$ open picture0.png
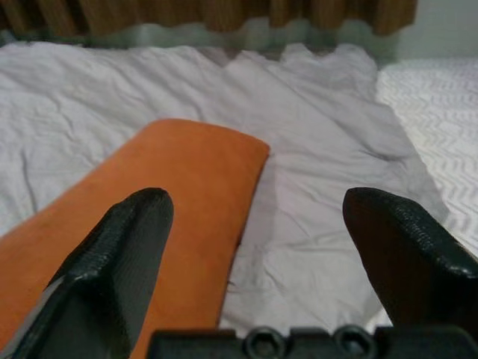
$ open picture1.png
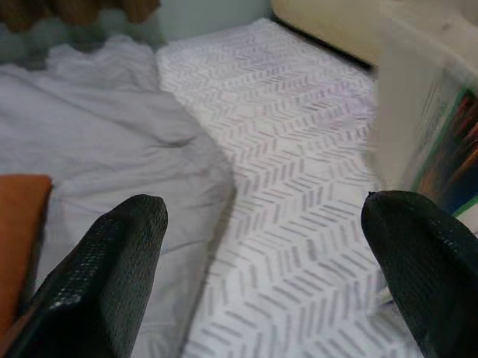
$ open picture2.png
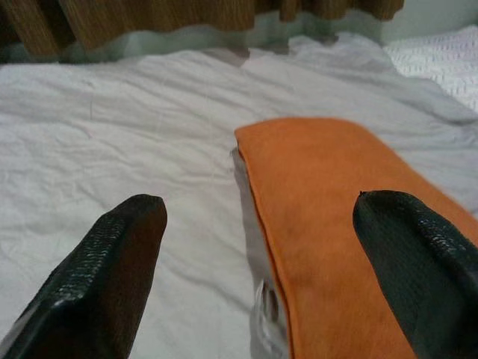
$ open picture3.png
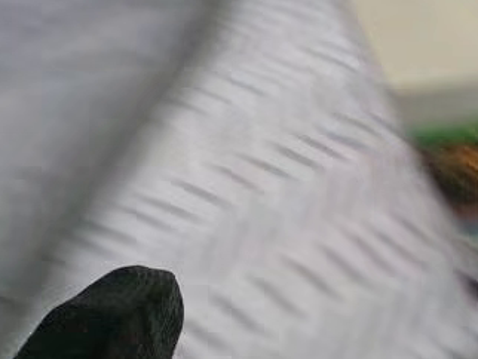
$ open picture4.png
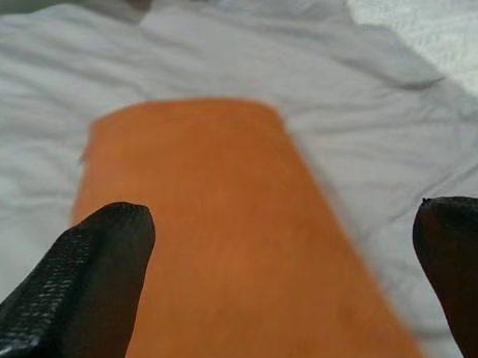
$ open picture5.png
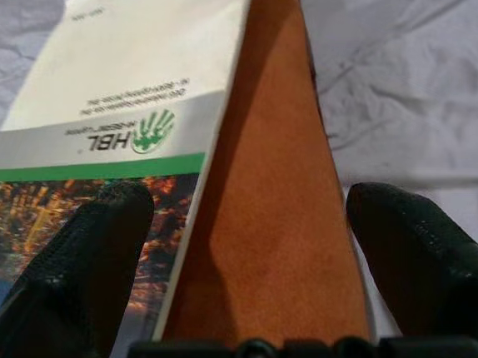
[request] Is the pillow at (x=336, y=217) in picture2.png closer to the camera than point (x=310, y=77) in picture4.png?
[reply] Yes.
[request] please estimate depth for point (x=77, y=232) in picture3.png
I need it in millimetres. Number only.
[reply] 317
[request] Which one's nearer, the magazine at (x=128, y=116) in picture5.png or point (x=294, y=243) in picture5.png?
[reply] point (x=294, y=243) in picture5.png
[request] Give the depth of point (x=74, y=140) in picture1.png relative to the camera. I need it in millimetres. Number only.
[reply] 569
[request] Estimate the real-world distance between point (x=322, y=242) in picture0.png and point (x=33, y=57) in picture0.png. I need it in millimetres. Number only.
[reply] 1067
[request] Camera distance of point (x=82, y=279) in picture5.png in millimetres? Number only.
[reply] 60
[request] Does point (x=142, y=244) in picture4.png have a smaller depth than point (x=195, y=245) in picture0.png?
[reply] Yes.
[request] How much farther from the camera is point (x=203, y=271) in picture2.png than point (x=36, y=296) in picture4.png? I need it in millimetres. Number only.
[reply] 316
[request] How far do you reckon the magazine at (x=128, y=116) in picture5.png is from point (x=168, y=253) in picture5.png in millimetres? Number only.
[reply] 84
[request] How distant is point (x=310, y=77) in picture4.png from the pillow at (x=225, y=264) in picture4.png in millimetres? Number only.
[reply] 449
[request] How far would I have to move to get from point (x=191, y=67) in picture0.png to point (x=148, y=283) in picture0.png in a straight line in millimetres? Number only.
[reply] 877
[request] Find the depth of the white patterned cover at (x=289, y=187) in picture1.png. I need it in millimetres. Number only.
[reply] 481
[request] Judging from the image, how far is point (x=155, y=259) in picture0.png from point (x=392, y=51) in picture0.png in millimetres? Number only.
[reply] 1040
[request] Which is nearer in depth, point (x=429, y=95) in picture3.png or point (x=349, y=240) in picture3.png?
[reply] point (x=349, y=240) in picture3.png
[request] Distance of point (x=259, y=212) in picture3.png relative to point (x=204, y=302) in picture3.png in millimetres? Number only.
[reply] 56
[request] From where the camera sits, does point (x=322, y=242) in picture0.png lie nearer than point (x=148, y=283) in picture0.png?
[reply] No.
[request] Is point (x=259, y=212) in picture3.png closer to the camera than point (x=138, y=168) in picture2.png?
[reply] Yes.
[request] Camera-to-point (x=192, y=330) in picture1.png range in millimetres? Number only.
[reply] 338
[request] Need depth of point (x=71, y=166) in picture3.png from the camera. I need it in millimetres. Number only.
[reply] 324
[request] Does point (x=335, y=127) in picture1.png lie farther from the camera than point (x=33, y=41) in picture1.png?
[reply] No.
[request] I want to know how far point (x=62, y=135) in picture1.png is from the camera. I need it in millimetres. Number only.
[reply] 582
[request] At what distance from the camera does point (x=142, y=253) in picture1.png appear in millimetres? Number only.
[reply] 81
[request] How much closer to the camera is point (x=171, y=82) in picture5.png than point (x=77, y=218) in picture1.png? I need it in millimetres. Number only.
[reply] 270
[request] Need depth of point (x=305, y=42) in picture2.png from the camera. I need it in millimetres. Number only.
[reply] 912
